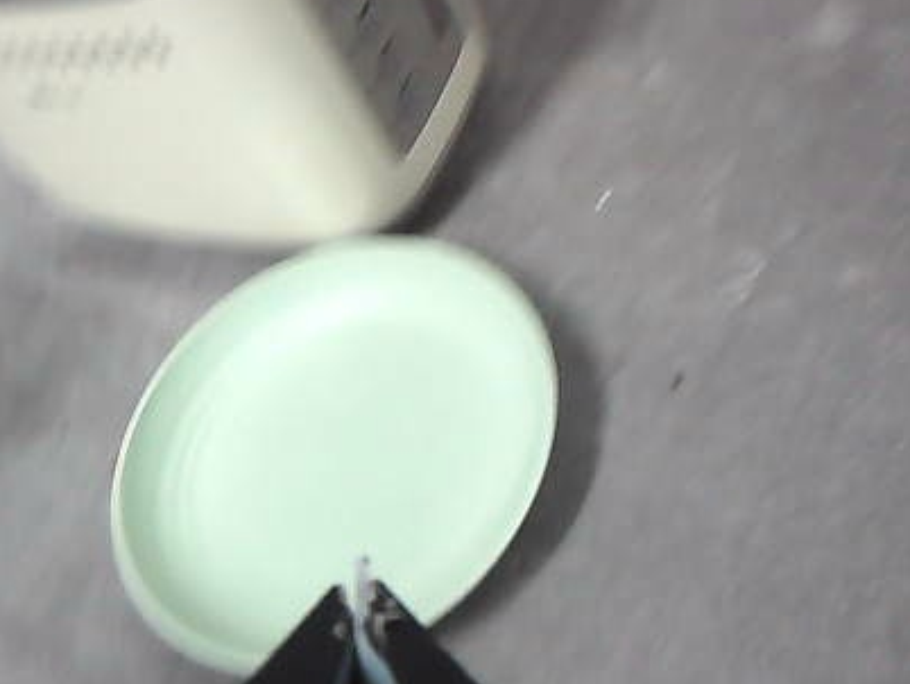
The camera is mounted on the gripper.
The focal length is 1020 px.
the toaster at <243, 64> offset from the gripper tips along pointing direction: 293 mm
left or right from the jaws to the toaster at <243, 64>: left
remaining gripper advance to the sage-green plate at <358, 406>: 298 mm
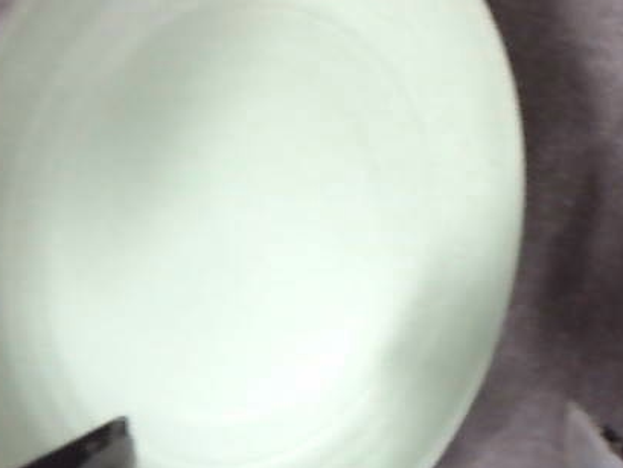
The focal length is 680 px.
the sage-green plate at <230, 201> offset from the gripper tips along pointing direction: 86 mm
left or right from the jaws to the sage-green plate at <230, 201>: left
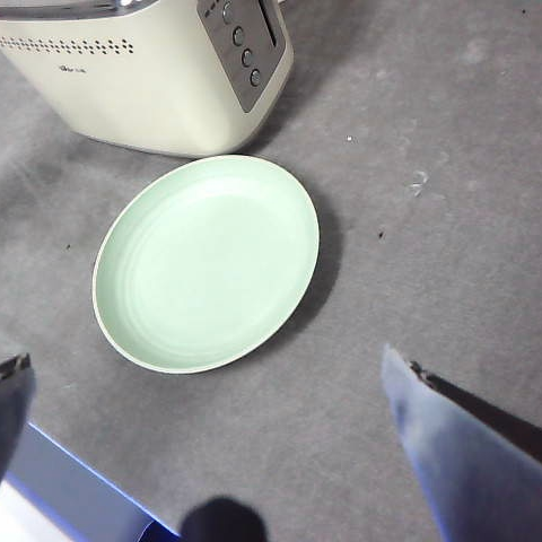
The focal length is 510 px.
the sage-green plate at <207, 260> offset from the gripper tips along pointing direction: 290 mm
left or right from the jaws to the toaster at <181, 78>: left
